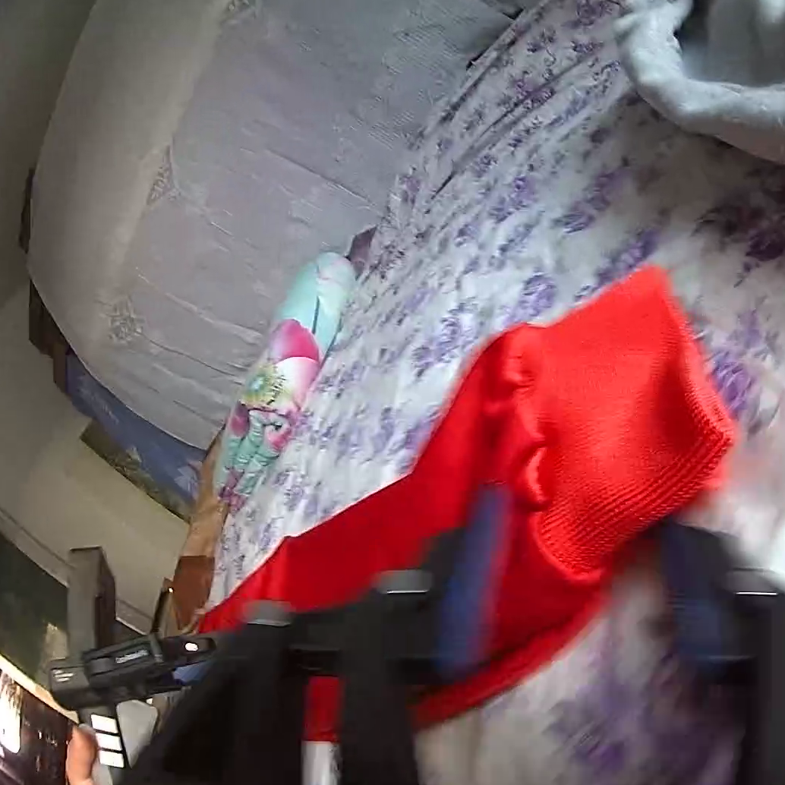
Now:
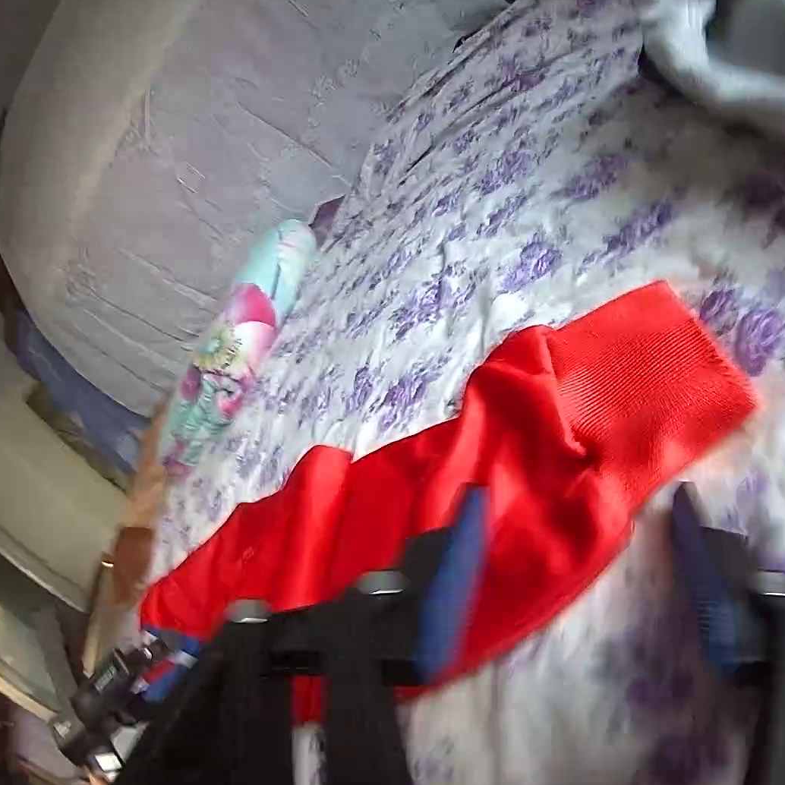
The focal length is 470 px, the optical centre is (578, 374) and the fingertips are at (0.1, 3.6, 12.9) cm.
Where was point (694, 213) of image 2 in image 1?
[673, 244]
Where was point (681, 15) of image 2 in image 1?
[649, 22]
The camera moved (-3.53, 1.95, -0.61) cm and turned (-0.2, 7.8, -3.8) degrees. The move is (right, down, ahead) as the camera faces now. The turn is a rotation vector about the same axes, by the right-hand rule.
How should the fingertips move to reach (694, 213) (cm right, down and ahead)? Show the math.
Match in image 1: (673, 244)
Lens distortion: small
With the camera's turn undone = (673, 244) rotated by (0.2, -7.8, 3.8) degrees = (616, 249)
Parallax in x = 616 - 694 = -78 px
Pixels from centre = 616 - 578 = 38 px
Depth = (focal length * move right - pixels from centre * move ahead) / parallax = (470 * (-3.53) - 38 * (-0.61)) / (-78) = (-1659.1 - (-23.18)) / (-78) = -1635.92 / (-78) = 21.0 cm
Right of the camera ≈ 5.5 cm
Down from the camera ≈ -7.7 cm
From the fingertips = (right, down, depth) - fingertips = (5.5, -7.7, 21.0) - (0.1, 3.6, 12.9) = (5.4, -11.3, 8.1) cm
Would closing now pinch that exact spot? no
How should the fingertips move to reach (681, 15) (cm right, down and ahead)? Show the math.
Match in image 1: (649, 22)
Lens distortion: too large to triangulate
Depth by eye ≈ 20.9 cm
Right of the camera ≈ 6.0 cm
Down from the camera ≈ -20.8 cm
From the fingertips = (right, down, depth) - fingertips = (6.0, -20.8, 20.9) - (0.1, 3.6, 12.9) = (5.9, -24.4, 8.0) cm
Would closing now pinch that exact spot? no
